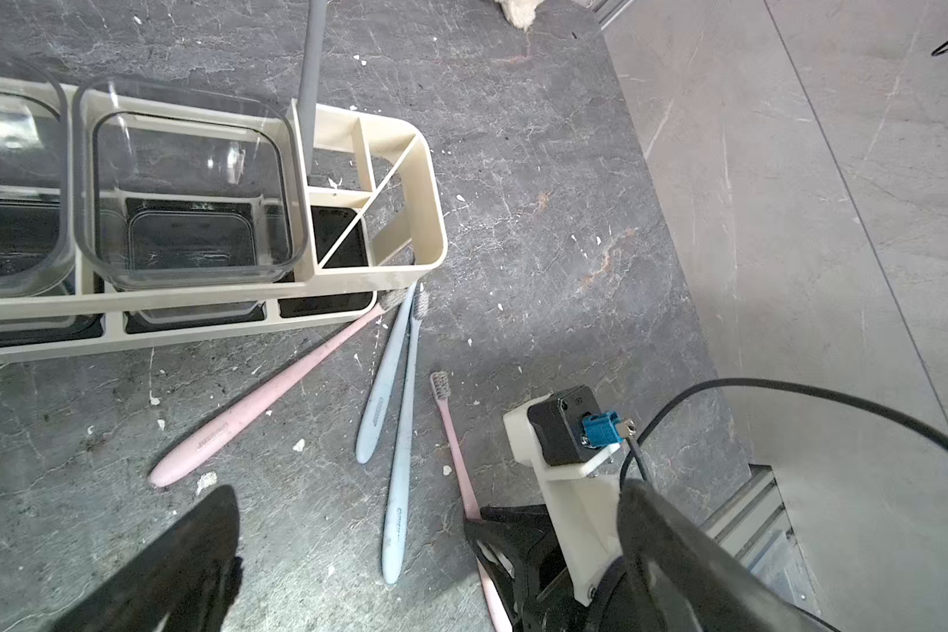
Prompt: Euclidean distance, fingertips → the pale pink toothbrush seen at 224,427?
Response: approx 0.174 m

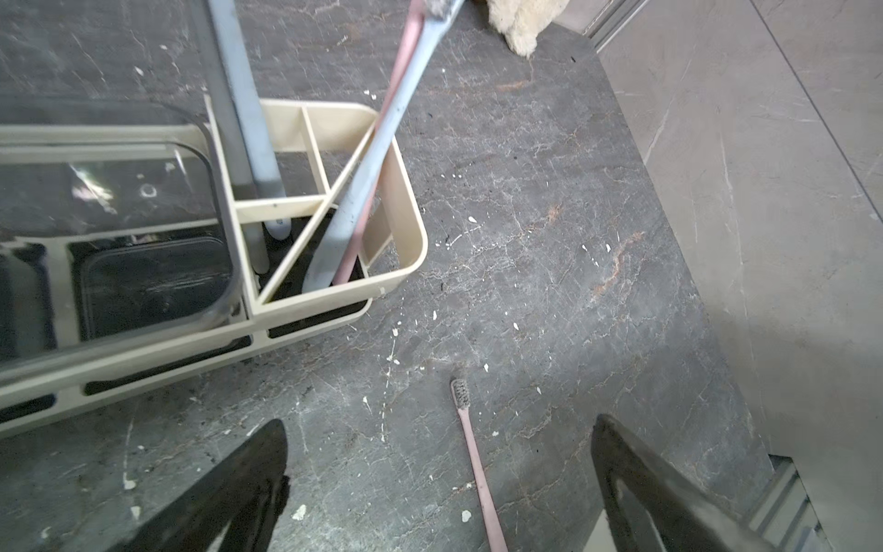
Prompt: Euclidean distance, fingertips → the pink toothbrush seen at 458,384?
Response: approx 0.160 m

